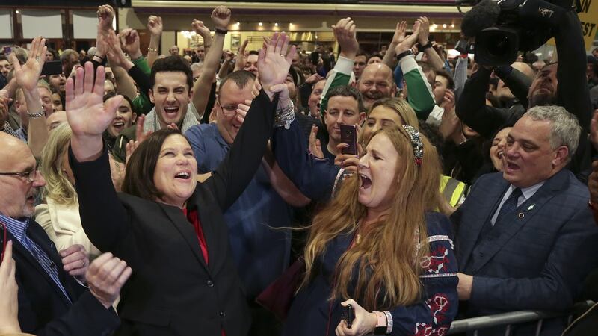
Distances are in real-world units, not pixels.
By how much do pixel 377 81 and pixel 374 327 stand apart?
8.14ft

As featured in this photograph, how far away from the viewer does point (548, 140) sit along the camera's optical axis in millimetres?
2434

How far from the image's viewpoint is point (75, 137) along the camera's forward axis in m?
1.74

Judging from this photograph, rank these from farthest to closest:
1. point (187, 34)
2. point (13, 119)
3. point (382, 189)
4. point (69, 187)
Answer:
point (187, 34) → point (13, 119) → point (69, 187) → point (382, 189)

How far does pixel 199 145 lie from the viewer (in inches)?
113

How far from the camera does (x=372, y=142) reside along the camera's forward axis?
7.38ft

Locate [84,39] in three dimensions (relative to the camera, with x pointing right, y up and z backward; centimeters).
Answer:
(-751, 452, -1988)

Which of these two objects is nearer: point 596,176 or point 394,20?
point 596,176

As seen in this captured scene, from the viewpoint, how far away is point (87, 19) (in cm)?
1973

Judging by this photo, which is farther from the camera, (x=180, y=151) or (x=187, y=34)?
(x=187, y=34)

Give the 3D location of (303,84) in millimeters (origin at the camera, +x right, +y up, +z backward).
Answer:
(56, 1153, -7773)

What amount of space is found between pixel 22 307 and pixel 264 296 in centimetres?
92

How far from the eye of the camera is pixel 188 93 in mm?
3666

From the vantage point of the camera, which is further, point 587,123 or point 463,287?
point 587,123

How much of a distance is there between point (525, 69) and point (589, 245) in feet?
9.45

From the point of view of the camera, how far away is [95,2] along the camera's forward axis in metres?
19.6

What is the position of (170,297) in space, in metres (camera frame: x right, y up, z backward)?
(-0.46, -0.47, -2.04)

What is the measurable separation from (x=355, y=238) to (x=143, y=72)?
2.71 metres

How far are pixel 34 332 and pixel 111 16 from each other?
323cm

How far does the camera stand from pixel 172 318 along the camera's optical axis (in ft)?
6.66

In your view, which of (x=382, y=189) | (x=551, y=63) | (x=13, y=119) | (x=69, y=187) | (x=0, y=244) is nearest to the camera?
(x=0, y=244)

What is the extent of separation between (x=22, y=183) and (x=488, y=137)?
2.75 m

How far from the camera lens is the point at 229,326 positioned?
214 cm
